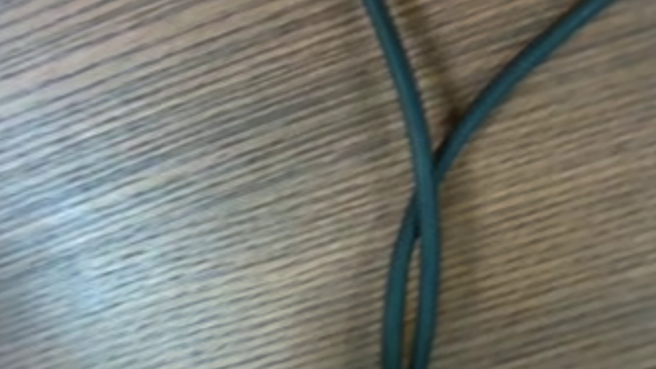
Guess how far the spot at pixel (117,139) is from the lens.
~14.5 centimeters

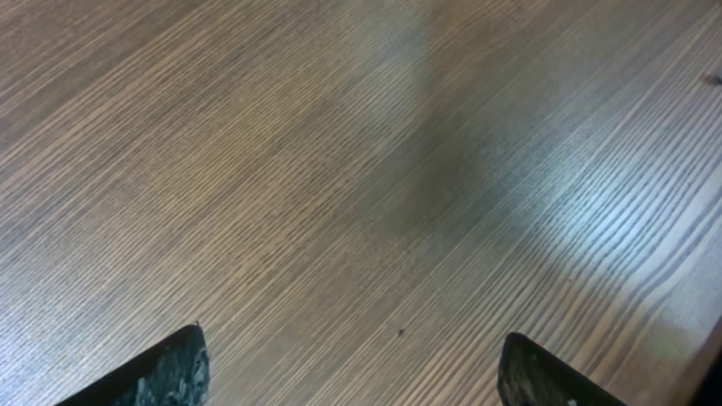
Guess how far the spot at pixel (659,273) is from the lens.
~36.6 centimeters

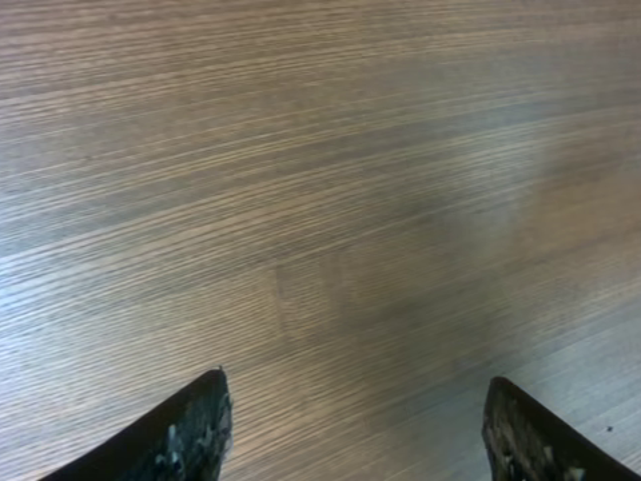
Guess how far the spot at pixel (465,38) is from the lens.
~27.6 centimeters

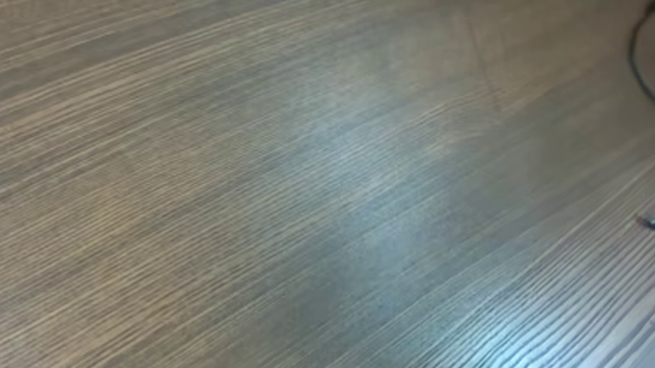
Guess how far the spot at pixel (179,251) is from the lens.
~32.6 centimeters

